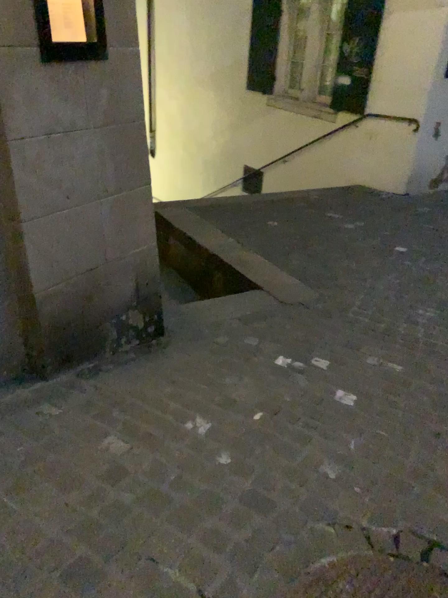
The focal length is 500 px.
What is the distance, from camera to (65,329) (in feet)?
7.32

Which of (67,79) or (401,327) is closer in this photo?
(67,79)

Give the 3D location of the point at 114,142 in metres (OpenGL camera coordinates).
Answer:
(-0.48, 0.67, -2.21)

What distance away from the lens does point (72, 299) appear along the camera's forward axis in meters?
2.22

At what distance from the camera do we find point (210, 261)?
15.0ft

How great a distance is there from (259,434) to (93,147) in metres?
1.38

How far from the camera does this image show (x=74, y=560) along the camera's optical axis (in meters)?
1.41

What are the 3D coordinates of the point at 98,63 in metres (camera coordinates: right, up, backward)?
(-0.51, 0.93, -2.02)

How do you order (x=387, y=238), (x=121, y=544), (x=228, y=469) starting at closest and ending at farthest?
1. (x=121, y=544)
2. (x=228, y=469)
3. (x=387, y=238)

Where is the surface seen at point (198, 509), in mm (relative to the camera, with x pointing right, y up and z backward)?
(-82, -714, -1645)

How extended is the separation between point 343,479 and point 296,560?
1.44 ft

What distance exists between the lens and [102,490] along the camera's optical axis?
1654mm

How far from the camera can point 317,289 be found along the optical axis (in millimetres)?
3549

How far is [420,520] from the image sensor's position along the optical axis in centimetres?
173

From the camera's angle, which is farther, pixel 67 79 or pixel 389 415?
pixel 389 415

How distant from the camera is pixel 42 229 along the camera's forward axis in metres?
1.99

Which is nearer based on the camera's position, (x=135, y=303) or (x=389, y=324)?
(x=135, y=303)

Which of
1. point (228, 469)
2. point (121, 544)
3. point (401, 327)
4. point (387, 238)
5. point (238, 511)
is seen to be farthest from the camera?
point (387, 238)

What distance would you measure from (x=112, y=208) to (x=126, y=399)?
87 centimetres

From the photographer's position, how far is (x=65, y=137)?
1964 mm

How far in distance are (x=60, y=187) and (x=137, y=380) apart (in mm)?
939

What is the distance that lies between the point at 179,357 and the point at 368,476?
44.5 inches

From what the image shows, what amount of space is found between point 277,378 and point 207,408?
0.47 meters
